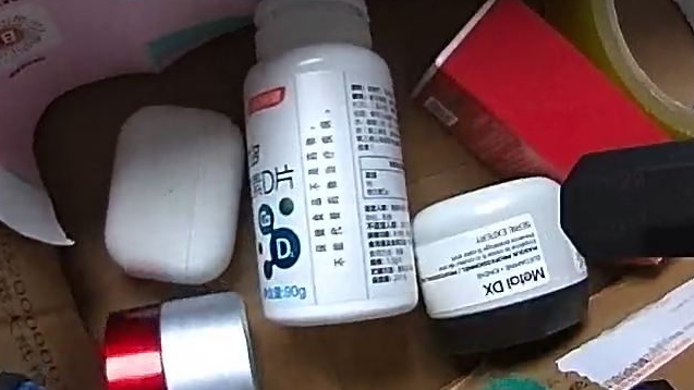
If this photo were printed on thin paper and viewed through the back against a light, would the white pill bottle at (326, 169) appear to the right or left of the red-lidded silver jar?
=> left
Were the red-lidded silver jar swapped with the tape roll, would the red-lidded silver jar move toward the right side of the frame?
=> yes
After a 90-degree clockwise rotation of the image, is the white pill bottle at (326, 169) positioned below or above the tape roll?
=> above
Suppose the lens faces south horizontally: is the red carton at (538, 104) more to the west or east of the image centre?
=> west
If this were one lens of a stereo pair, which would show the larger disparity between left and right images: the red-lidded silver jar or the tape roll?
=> the red-lidded silver jar
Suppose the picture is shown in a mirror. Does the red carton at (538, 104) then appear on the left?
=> yes
